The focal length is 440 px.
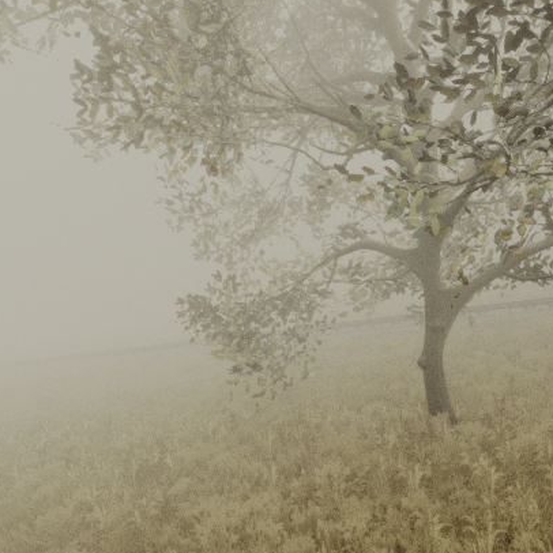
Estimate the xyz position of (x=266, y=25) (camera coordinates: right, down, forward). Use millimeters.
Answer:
(-197, -7160, 13312)

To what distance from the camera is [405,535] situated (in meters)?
4.72

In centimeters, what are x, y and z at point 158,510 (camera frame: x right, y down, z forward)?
(-169, 343, 629)

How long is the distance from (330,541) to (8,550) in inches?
199

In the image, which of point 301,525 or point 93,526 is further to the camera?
point 93,526

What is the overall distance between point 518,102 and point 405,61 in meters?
2.93

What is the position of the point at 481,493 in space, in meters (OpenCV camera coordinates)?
(2.95, 3.13, 5.75)

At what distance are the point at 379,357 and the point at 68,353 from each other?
34299 mm

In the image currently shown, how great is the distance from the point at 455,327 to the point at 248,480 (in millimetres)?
14543

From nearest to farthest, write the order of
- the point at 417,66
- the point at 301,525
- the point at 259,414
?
the point at 301,525, the point at 259,414, the point at 417,66

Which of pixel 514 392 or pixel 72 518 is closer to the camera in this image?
pixel 72 518

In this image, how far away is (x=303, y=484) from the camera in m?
6.74

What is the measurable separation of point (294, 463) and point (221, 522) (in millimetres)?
2476

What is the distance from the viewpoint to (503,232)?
154 inches

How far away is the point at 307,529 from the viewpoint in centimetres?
590

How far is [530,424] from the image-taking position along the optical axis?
6162 millimetres

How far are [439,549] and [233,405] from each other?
822 cm

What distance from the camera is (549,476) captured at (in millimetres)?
5022

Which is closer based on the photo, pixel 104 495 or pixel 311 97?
pixel 104 495

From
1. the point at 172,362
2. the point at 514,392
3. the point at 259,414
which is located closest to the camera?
the point at 514,392

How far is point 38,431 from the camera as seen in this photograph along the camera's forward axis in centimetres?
1257

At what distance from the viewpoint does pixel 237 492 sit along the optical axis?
678 cm

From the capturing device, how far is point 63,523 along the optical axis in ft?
22.9
